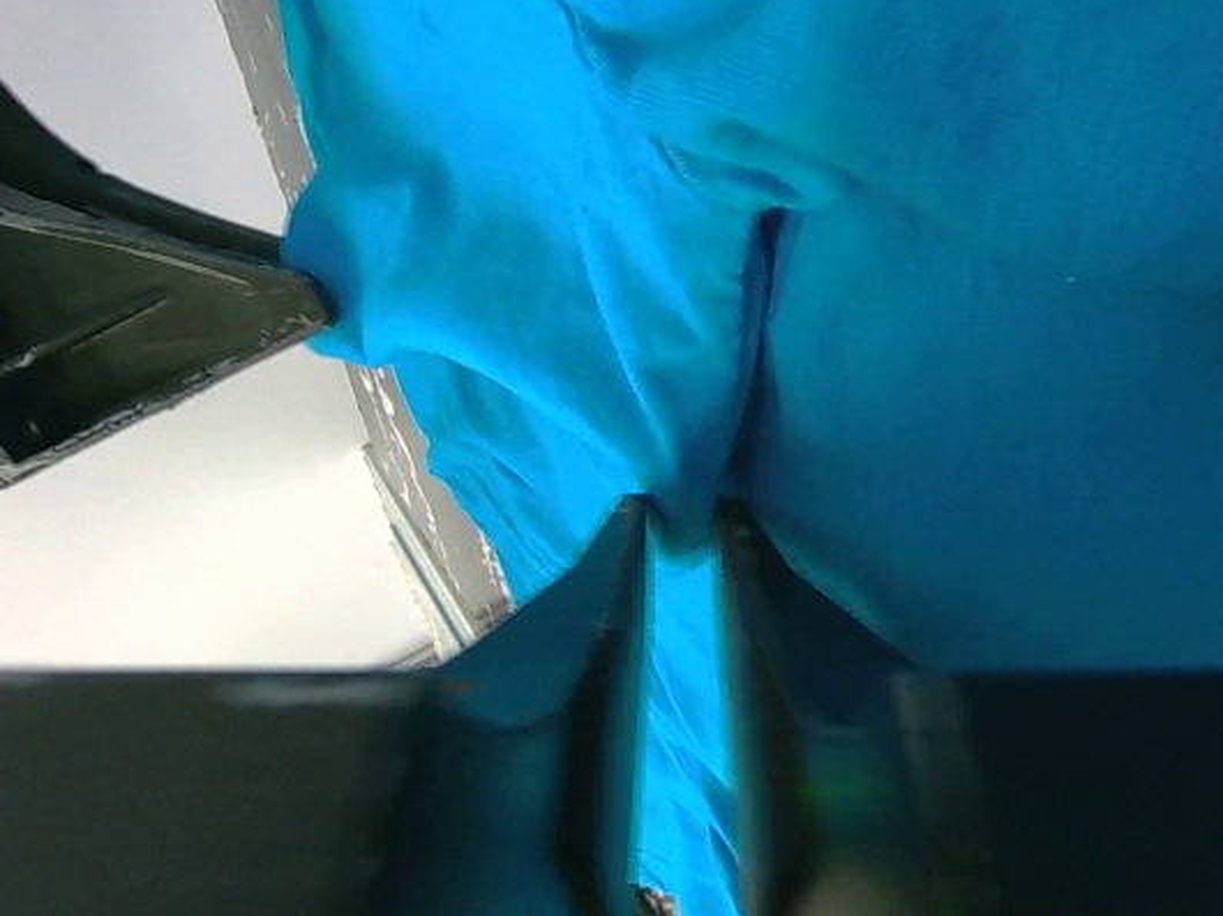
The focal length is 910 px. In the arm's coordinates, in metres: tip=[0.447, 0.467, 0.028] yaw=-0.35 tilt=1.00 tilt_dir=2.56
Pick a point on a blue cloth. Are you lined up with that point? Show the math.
Blue cloth: pixel (938, 192)
Where the gripper would land, going straight down: (681, 510)
Error right in the picture ≈ 0.033 m
Error up in the picture ≈ 0.069 m
Picture right, in the arm's axes = (cos(yaw), sin(yaw)) = (cos(-0.35), sin(-0.35)) = (0.939, -0.343)
Picture up, in the arm's axes = (-sin(yaw), cos(yaw)) = (0.343, 0.939)
Move = error right · picture right + error up · picture up = 0.033 · (0.939, -0.343) + 0.069 · (0.343, 0.939) = (0.055, 0.053) m
Target = tip + move = (0.447, 0.467) + (0.055, 0.053) = (0.502, 0.520) m
Length of the move = √(0.055² + 0.053²) = 0.076 m
Lined up (within 0.02 m)? 0.076 ≥ 0.02, so no
